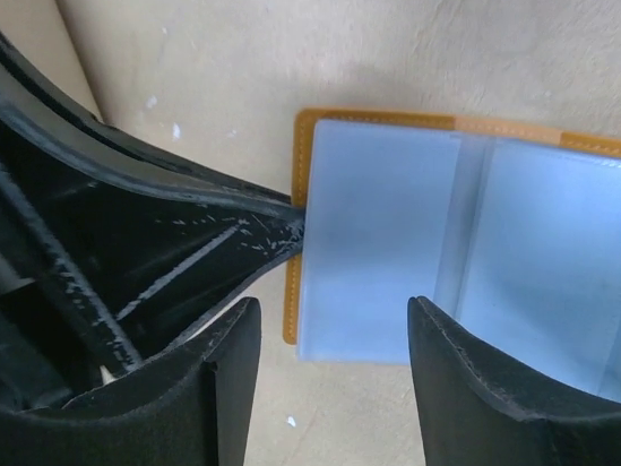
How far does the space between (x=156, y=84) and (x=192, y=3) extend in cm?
4.5

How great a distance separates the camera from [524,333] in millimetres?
160

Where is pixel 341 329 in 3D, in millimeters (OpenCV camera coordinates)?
(12, 37, 187)

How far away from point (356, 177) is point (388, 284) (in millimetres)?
42

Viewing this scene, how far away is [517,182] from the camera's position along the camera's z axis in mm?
157

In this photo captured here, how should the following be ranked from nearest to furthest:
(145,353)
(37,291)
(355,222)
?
1. (37,291)
2. (145,353)
3. (355,222)

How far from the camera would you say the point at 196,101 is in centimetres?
24.7

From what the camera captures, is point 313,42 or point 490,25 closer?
point 490,25

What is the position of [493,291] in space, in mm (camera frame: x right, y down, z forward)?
(64, 20, 168)

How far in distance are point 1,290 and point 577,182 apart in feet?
0.514

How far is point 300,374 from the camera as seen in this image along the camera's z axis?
250 millimetres

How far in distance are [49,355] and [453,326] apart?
0.103 m

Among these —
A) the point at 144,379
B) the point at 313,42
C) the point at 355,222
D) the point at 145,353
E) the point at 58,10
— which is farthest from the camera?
the point at 58,10

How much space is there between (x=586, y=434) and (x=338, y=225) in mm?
135

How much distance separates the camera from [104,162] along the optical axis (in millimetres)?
127

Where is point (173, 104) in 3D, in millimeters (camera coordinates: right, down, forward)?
(-69, -65, 256)

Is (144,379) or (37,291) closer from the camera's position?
(144,379)

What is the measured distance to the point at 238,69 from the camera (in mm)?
229

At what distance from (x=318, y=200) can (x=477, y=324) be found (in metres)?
0.073

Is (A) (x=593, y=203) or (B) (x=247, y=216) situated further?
(B) (x=247, y=216)

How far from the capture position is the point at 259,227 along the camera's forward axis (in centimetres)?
16.8

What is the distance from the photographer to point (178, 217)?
0.150 metres

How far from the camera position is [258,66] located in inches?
8.77
